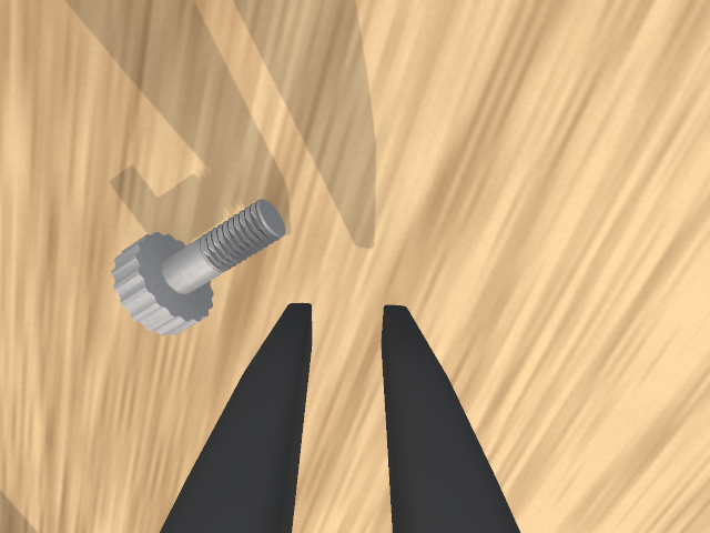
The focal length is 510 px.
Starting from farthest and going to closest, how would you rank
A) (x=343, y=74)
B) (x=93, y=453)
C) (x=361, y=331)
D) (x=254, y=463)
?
(x=93, y=453) > (x=361, y=331) > (x=343, y=74) > (x=254, y=463)

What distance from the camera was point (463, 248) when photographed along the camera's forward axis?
9.8 cm

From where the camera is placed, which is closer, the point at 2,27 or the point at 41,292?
the point at 2,27

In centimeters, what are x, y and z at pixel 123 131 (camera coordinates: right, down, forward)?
(-4.4, -2.6, 9.7)

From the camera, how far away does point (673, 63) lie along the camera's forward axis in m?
0.081

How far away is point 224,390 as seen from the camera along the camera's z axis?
0.390 feet

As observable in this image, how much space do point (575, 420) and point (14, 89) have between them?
0.132 metres

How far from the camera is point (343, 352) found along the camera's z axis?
0.111 meters

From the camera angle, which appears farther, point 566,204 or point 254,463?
point 566,204

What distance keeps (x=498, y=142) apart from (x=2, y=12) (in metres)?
0.091

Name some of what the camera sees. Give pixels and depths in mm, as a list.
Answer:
- bolt [178, 277]: 92 mm

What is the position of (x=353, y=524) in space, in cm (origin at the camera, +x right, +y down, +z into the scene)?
(0.0, 6.7, 13.2)

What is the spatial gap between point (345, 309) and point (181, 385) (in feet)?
0.150

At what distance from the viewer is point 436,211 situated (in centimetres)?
9.6

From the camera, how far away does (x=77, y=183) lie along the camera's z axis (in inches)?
4.03

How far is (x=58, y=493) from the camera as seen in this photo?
0.141 metres

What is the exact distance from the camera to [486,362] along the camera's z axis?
10.8 cm

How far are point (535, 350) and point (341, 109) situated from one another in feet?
0.204
